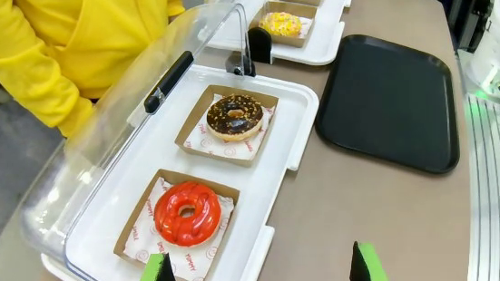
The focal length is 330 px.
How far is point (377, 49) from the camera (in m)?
0.662
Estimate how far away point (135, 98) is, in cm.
35.9
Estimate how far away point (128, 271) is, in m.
0.417
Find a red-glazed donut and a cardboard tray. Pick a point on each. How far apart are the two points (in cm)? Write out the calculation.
Red-glazed donut: at (183, 231), depth ≈ 41.3 cm
Cardboard tray: at (268, 101), depth ≈ 55.8 cm
Gap across the image ≈ 23.1 cm
Depth gap = 55.8 − 41.3 = 14.5 cm
Straight-line distance = √(gap across the image² + depth gap²) = √(23.1² + 14.5²) = 27.3 cm
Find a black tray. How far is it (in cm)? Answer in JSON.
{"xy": [387, 106], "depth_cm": 56.3}
